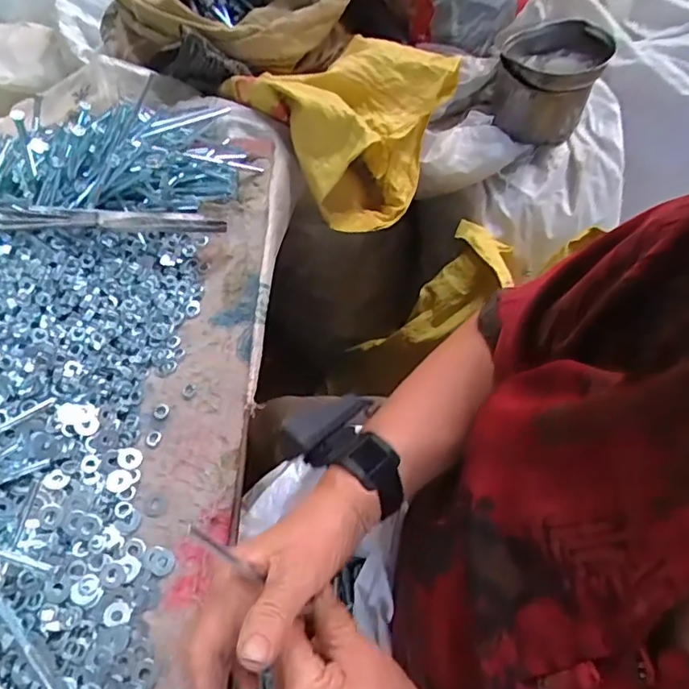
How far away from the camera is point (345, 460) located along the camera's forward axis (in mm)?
385

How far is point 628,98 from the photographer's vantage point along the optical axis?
0.935 metres

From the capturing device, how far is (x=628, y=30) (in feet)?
3.201

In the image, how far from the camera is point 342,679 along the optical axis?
1.039ft

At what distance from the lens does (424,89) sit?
70.5 centimetres

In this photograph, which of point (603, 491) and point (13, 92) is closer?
point (603, 491)

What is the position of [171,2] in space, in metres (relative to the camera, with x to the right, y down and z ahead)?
(-0.213, -0.421, 0.686)

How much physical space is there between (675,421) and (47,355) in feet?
1.524

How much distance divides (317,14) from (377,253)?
1.175 feet

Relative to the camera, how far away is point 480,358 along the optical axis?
424 millimetres

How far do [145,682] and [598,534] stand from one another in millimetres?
322

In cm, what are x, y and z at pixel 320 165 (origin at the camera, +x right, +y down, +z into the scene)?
(-2.7, -20.2, 63.0)

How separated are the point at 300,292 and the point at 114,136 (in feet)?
1.503

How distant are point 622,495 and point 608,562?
3.3cm

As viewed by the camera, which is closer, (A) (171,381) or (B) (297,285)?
(A) (171,381)

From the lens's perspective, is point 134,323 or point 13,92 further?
point 13,92

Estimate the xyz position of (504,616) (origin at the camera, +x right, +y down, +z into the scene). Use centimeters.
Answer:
(8.8, 14.9, 30.4)

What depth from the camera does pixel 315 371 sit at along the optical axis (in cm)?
109.6

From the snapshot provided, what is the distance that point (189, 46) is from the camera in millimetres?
668

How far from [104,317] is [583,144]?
0.732 m

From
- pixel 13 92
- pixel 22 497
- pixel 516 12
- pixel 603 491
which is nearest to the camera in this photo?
pixel 603 491

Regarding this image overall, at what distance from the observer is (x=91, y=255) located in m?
0.524

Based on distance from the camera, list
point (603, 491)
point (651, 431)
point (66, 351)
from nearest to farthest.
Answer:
point (651, 431) → point (603, 491) → point (66, 351)
